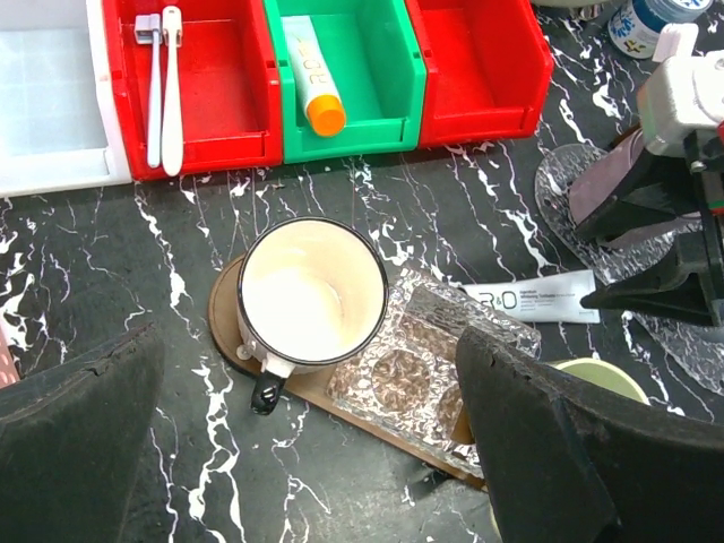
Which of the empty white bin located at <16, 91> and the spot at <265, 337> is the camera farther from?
The empty white bin located at <16, 91>
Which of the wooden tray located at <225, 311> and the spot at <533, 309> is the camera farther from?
The spot at <533, 309>
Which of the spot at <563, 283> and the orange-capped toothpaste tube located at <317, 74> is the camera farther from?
The spot at <563, 283>
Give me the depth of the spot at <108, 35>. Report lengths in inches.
Roughly 13.3 in
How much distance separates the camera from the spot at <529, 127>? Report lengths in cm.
Roughly 46.7 cm
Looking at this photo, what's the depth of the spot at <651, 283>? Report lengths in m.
Roughly 0.307 m
